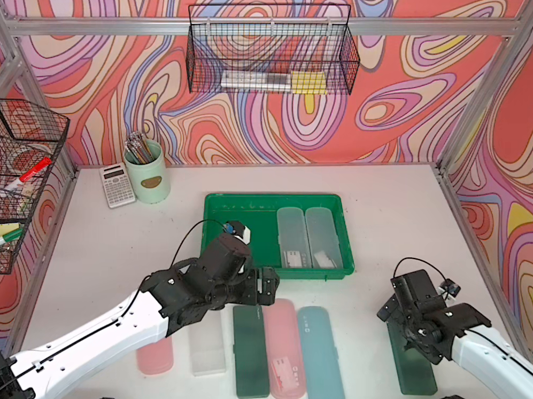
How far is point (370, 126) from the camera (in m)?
1.170
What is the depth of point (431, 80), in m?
1.053
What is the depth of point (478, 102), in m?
1.069
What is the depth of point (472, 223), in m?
1.138
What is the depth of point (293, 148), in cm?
122.4
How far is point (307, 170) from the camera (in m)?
1.262
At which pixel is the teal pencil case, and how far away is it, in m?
(324, 381), 0.822 m
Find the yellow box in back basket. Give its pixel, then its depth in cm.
(316, 83), 93.8 cm
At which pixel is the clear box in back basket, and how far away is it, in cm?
(250, 81), 83.5 cm
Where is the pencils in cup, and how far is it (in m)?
(136, 145), 1.039 m
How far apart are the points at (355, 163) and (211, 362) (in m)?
0.771
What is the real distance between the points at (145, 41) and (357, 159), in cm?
73.0
